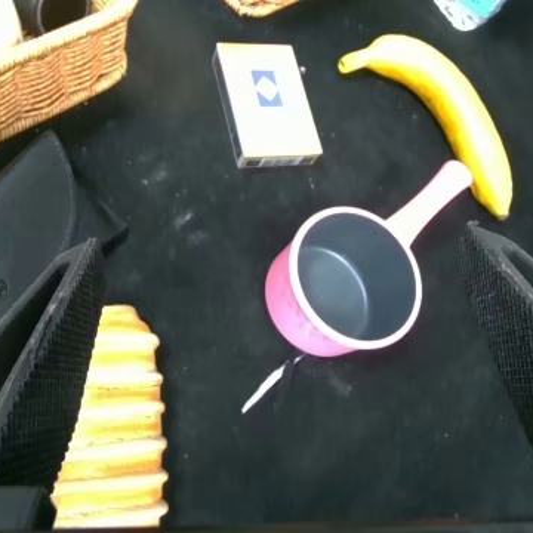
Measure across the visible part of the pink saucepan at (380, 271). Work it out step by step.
True size ≈ 8.0 cm
Edges: (357, 210), (405, 334)
Apparent size = √((405 - 357)² + (334 - 210)²) = 133 px
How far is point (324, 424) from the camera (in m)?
0.300
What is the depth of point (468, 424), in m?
0.330
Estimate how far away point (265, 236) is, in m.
0.330
